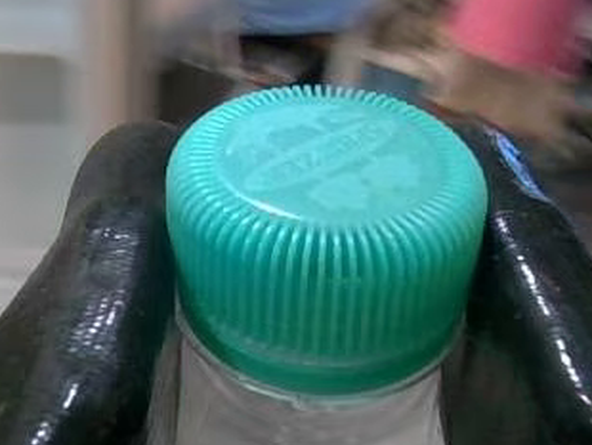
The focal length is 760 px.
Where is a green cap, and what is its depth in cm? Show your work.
Position in the image: (325, 207)
Edge pixels: (172, 241), (480, 241)
Span in the image = 480 - 172 = 308 px
Physical span: about 2.8 cm
Depth = focal length * physical span / span in the image = 760 * 2.8 / 308 = 6.9 cm
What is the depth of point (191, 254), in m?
0.068
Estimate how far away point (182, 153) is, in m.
0.074
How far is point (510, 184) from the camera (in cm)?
7.6
